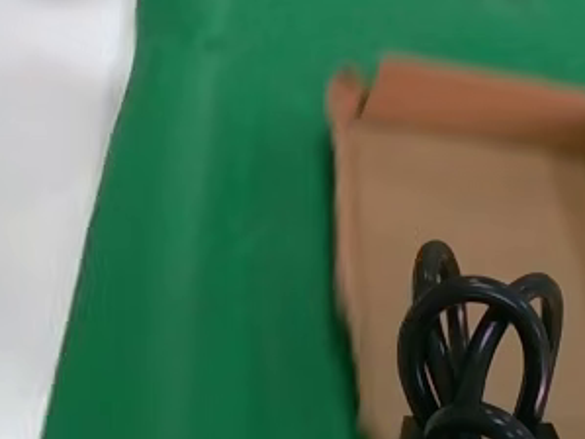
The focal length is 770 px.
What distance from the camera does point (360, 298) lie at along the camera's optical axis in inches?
16.68

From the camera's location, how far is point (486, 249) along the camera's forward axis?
1.524 feet

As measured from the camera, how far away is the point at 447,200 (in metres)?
0.48

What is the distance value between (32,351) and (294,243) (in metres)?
0.14

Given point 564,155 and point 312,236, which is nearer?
point 312,236

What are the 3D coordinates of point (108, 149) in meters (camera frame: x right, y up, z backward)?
(-0.103, 0.040, -0.461)

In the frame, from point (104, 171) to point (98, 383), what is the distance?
12.9 centimetres

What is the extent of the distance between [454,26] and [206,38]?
21.1 centimetres

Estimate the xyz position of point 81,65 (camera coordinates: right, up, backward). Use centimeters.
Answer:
(-12.8, 9.5, -49.5)

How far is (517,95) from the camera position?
48.3 cm

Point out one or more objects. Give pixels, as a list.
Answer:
- cable (480, 363)

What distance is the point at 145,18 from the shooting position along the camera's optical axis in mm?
507

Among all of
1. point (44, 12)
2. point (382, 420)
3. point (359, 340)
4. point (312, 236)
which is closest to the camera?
point (382, 420)

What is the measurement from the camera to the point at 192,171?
0.43 m

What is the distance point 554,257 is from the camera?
47.4 cm

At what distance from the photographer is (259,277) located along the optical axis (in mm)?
426

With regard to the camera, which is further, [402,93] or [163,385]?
[402,93]

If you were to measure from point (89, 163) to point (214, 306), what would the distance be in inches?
4.60
